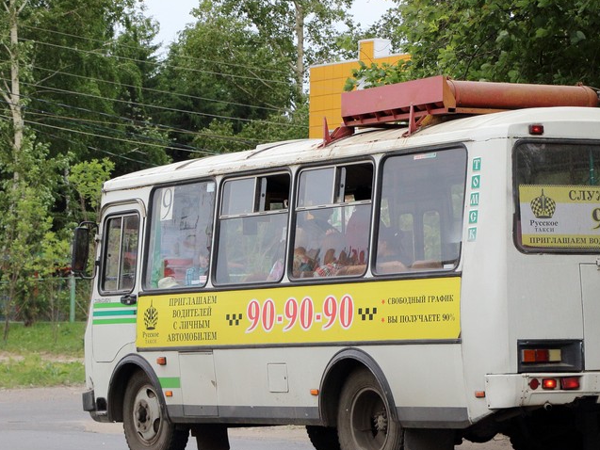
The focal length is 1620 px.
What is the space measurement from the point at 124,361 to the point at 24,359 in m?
27.9

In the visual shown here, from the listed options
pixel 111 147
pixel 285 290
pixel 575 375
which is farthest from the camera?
pixel 111 147

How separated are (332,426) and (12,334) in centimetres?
4093

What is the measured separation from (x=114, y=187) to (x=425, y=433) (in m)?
5.44

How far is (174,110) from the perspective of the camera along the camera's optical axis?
3144 inches

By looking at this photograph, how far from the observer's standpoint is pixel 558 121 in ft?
39.9

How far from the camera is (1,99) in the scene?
5477cm

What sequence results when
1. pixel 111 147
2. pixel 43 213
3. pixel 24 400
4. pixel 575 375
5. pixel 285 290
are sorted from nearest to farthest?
pixel 575 375
pixel 285 290
pixel 24 400
pixel 43 213
pixel 111 147

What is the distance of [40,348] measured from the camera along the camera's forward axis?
48374 mm

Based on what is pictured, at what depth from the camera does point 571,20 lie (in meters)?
17.0

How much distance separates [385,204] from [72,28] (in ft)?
147

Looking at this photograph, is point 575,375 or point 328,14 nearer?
point 575,375

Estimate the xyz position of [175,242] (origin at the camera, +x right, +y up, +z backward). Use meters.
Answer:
(-1.21, -0.17, -15.83)

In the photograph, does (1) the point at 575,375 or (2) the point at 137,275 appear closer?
(1) the point at 575,375

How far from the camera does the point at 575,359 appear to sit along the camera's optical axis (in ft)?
38.8

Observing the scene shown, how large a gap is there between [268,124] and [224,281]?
45.0m

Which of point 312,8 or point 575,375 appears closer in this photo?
point 575,375

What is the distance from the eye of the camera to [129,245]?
1658cm

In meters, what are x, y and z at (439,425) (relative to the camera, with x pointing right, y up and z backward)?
(1.06, -1.52, -12.31)

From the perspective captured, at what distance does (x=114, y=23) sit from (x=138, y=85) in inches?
415

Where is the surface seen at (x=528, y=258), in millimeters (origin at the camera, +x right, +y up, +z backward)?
(1678, -246, -11823)

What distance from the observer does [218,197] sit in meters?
15.2

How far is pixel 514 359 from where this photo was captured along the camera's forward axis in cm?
1164
